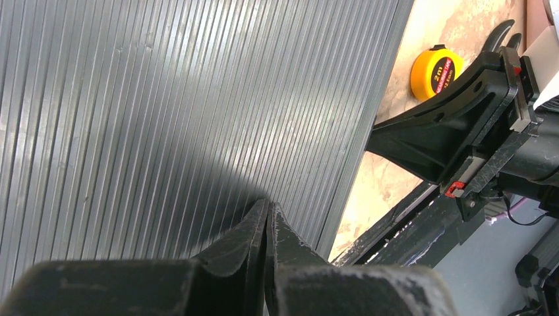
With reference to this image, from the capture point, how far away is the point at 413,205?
0.381 m

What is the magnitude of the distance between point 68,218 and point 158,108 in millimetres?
55

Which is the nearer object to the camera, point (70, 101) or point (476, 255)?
point (70, 101)

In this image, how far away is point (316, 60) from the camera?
141mm

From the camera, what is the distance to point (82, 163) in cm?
10.8

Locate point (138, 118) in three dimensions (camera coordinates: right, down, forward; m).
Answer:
(-0.058, -0.016, 0.113)

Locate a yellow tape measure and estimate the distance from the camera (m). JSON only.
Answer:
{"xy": [433, 71], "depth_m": 0.297}

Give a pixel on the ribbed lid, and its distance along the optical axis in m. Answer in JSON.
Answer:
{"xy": [165, 99], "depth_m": 0.115}

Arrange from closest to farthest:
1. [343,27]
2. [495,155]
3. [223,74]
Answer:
1. [223,74]
2. [343,27]
3. [495,155]

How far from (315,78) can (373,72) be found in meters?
0.039

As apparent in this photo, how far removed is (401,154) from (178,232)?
206 millimetres

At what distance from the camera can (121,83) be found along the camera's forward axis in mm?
107

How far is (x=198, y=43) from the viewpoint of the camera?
4.55 inches

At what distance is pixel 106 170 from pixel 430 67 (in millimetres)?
307

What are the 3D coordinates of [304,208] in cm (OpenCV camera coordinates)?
(1.2, 2.8, 16.2)

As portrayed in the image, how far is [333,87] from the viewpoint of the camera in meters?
0.150

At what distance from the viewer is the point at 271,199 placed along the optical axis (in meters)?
0.151

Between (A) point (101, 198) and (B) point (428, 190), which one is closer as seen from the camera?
(A) point (101, 198)

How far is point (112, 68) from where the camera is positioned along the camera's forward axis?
0.104m
